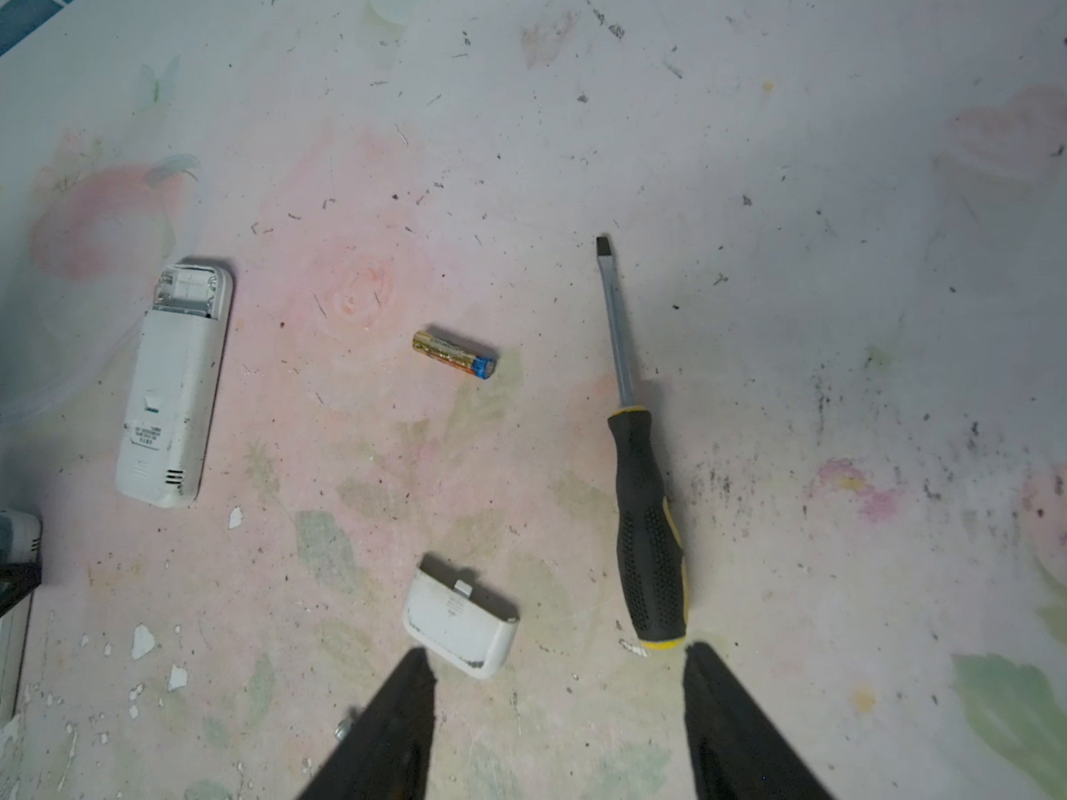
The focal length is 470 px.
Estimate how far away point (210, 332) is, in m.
0.28
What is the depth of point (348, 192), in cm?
26.5
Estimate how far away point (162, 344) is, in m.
0.28
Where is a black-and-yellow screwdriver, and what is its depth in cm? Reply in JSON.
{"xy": [649, 557], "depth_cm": 17.4}
